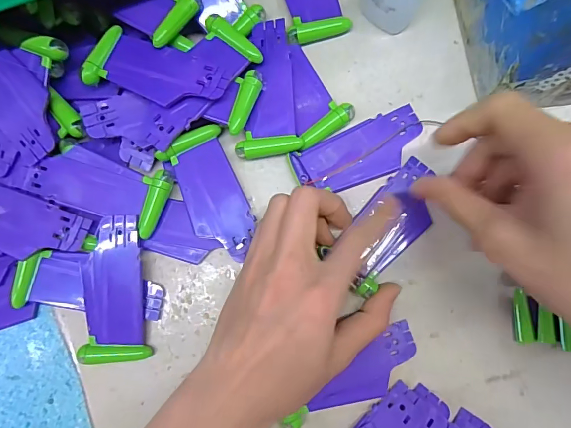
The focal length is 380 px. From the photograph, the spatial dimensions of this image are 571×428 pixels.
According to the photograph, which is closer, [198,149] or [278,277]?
[278,277]

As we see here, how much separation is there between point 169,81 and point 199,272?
0.122 meters

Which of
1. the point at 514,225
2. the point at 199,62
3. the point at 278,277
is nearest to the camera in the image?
the point at 514,225

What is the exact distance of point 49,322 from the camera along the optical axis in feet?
0.796

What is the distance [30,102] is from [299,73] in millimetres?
167

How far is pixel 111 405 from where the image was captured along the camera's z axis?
236 millimetres

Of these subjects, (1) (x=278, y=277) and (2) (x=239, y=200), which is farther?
(2) (x=239, y=200)

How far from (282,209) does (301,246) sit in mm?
26

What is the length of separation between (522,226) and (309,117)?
0.139 m

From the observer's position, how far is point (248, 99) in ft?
0.781

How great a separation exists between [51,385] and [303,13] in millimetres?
295

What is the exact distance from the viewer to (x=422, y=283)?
9.38 inches

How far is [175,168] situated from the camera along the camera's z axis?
24.2cm

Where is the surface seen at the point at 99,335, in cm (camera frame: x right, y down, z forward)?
(-11.5, 7.5, 23.3)

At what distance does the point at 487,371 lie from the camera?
9.07 inches

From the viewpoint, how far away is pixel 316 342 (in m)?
0.194

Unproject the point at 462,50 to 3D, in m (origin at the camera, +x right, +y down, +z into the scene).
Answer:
(0.120, -0.111, 0.255)

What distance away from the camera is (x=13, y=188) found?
0.236 m

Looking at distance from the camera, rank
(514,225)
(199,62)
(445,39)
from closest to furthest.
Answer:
(514,225) < (199,62) < (445,39)

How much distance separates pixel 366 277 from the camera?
23.3 centimetres

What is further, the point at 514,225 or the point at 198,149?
the point at 198,149

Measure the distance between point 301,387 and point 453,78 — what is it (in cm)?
21.8

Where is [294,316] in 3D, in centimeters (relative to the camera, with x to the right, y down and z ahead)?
(0.5, 5.2, 19.1)
